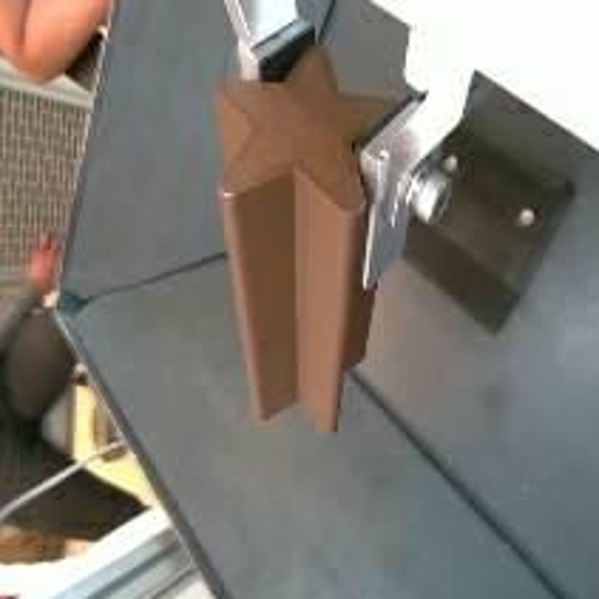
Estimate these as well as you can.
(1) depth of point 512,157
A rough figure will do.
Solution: about 38 cm
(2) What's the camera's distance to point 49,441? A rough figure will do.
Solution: about 137 cm
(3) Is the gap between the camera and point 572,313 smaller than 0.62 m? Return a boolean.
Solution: true
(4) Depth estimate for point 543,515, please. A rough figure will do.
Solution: about 38 cm
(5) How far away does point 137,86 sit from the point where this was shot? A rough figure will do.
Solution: about 50 cm
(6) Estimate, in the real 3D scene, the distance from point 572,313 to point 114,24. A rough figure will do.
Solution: about 50 cm
